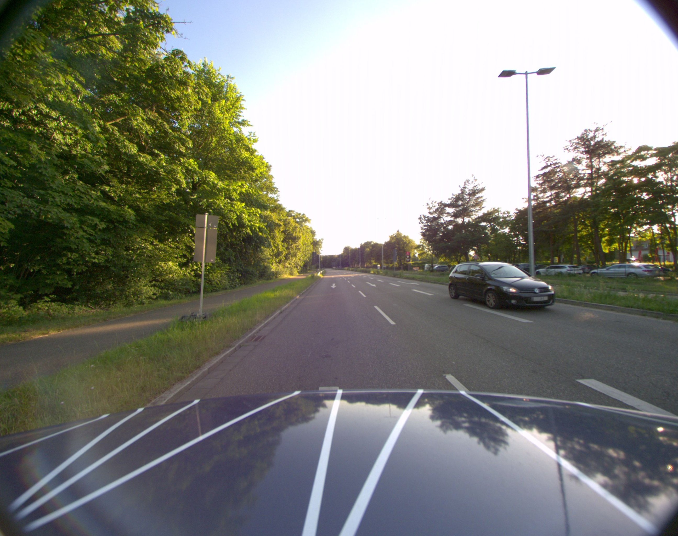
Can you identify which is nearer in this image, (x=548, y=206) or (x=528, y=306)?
(x=528, y=306)

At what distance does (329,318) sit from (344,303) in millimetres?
3062

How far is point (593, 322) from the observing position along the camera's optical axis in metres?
6.37

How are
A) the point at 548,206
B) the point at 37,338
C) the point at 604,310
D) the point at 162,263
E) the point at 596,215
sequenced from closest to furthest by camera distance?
the point at 37,338 < the point at 604,310 < the point at 162,263 < the point at 596,215 < the point at 548,206

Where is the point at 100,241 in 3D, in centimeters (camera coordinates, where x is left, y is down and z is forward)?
(798, -98, 790)

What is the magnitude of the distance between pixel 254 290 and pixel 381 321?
11997 mm

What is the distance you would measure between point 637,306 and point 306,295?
13.4 metres

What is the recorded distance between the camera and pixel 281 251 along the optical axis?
29.4m

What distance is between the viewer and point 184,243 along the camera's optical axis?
11114 millimetres

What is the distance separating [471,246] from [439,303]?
36881 millimetres

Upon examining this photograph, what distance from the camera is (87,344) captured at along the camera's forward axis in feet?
17.1

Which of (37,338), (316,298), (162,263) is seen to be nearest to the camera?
(37,338)

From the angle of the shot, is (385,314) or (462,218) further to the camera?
(462,218)

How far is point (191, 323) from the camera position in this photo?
5.77 metres

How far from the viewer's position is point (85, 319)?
24.2 feet

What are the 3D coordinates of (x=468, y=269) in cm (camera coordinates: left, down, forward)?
(-509, -3, 948)

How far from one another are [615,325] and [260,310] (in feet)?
33.3

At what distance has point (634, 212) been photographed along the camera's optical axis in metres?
27.9

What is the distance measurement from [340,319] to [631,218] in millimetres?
39634

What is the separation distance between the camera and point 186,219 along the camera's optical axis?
11.1 metres

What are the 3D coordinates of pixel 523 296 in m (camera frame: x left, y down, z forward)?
(-5.65, 0.78, 7.35)

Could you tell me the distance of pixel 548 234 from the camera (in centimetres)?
4300

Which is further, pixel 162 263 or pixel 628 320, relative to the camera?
pixel 162 263
